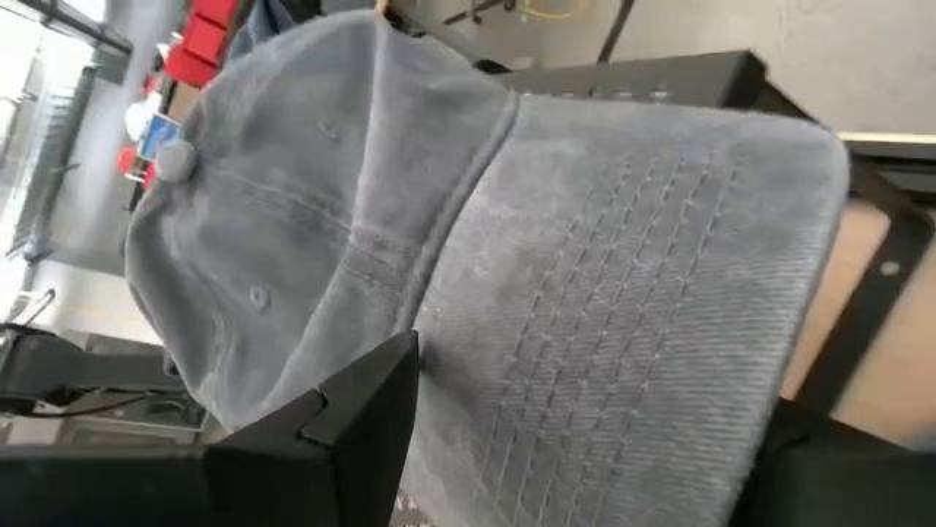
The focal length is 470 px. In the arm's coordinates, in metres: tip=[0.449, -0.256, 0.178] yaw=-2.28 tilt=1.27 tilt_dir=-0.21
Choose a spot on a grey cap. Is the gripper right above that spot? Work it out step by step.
Grey cap: pixel (483, 264)
Spot straight below the gripper: (516, 346)
Offset right in the image ≈ 0.010 m, ignoring height (the point only appears left of the landing spot because of the viewpoint)
Offset up in the image ≈ 0.011 m
Image right, in the arm's axes = (cos(yaw), sin(yaw)) = (cos(-2.28), sin(-2.28)) = (-0.651, -0.759)
Image up, in the arm's axes = (-sin(yaw), cos(yaw)) = (0.759, -0.651)
Move = offset right · image right + offset up · image up = 0.010 · (-0.651, -0.759) + 0.011 · (0.759, -0.651) = (0.002, -0.015) m
New position = tip + move = (0.449, -0.256) + (0.002, -0.015) = (0.451, -0.271) m
Length of the move = √(0.002² + (-0.015)²) = 0.015 m
Lined up (within 0.02 m)? 0.015 < 0.02, so yes
